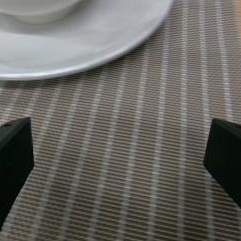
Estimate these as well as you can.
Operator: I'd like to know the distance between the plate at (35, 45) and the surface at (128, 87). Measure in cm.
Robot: 7.5 cm
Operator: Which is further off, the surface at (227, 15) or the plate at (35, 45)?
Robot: The surface at (227, 15)
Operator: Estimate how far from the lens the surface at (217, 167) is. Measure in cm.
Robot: 9.1 cm
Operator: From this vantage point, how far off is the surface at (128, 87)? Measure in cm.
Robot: 14.2 cm
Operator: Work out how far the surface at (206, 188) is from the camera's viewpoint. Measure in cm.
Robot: 11.2 cm
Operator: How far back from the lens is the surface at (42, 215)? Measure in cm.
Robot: 9.9 cm
